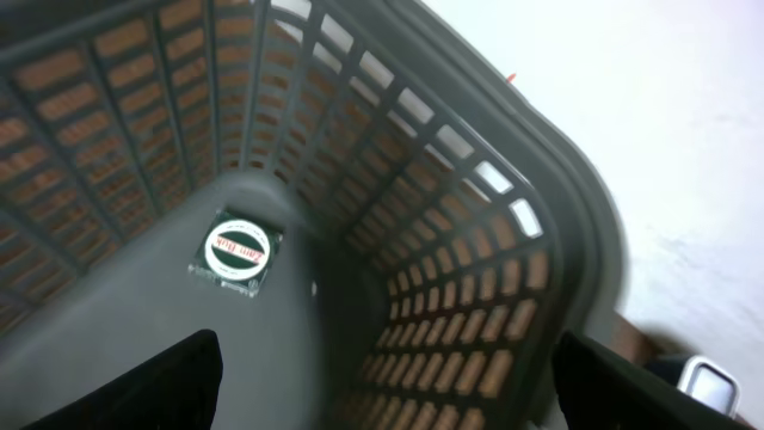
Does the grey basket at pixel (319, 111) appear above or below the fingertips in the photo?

above

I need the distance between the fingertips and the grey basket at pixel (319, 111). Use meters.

approx. 0.249 m

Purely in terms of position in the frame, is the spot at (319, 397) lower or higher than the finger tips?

lower

